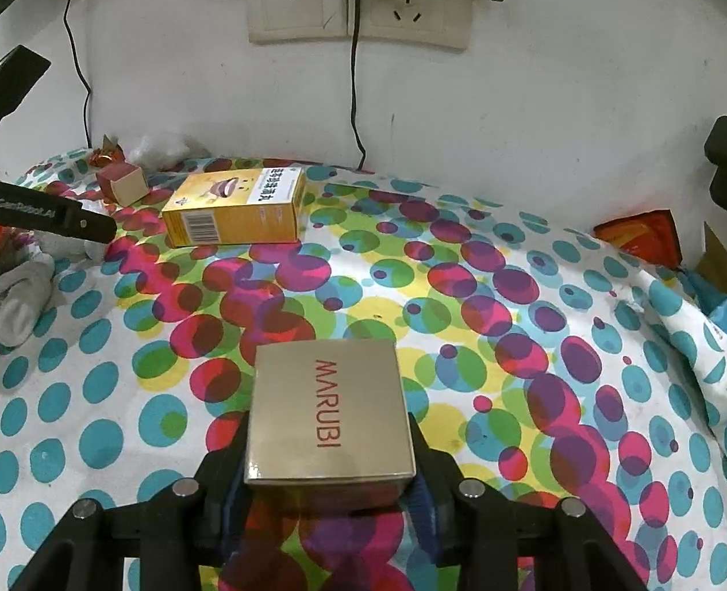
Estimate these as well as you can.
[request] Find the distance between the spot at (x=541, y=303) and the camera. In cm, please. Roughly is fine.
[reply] The camera is 19 cm from the spot at (x=541, y=303).
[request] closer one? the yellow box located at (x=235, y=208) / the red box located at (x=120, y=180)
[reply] The yellow box, it seems.
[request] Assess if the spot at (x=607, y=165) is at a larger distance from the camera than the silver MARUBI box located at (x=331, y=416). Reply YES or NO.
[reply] YES.
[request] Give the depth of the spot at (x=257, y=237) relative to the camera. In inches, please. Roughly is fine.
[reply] 8 in from the camera.
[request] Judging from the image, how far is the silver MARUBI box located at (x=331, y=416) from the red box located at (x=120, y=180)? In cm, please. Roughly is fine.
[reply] My estimate is 28 cm.
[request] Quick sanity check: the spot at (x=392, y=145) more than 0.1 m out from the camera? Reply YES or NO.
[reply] YES.
